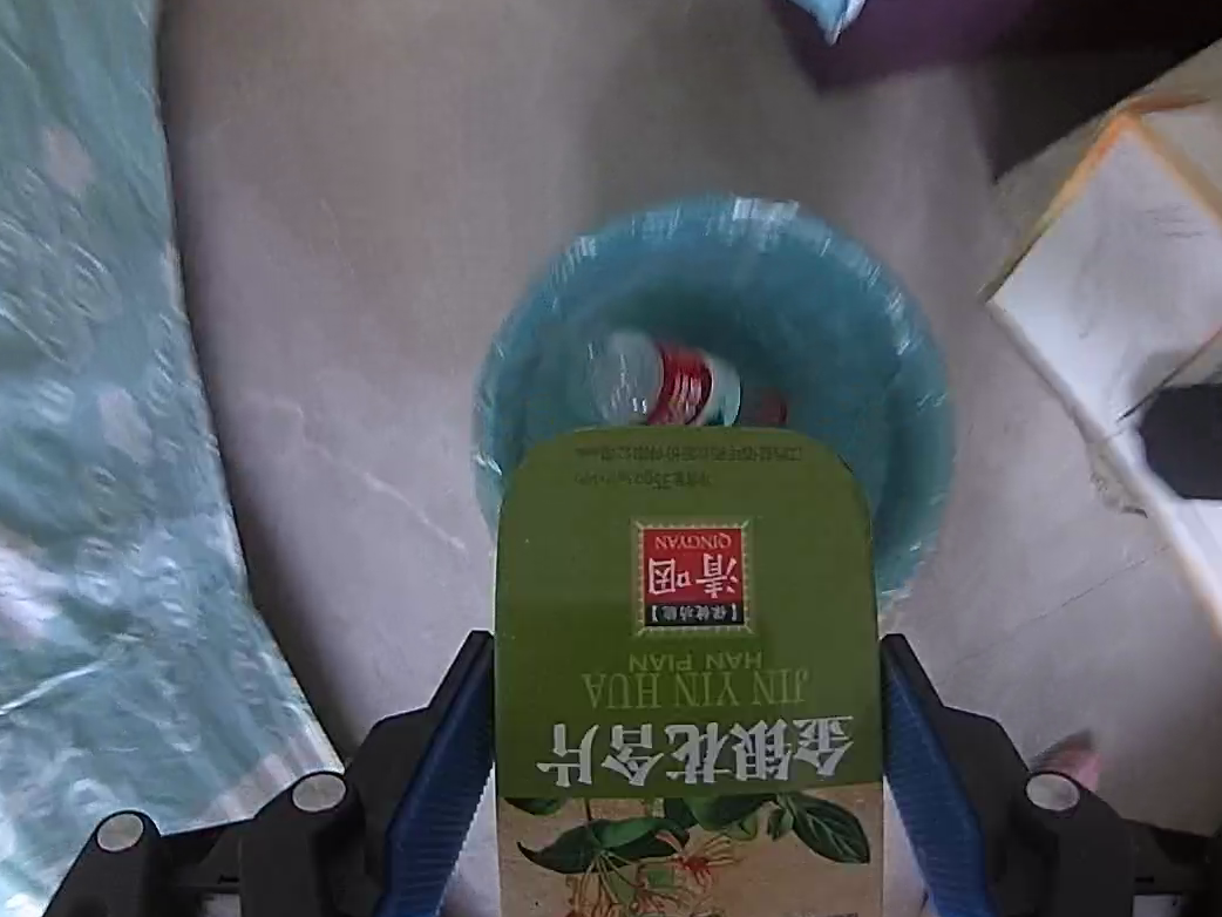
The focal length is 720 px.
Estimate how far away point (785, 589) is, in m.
0.103
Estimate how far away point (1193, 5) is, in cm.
47.9
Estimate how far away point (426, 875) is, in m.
0.074
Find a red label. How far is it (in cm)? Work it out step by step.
Position in the image: (687, 566)
Edges: (640, 577), (744, 575)
Apparent size = sqrt((744 - 640)^2 + (577 - 575)^2) = 104 px
Physical size ≈ 1.5 cm
Depth = focal length * physical size / apparent size = 720 * 1.5 / 104 = 10.4 cm
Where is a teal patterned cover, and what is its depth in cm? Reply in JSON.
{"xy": [95, 615], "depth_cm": 28.7}
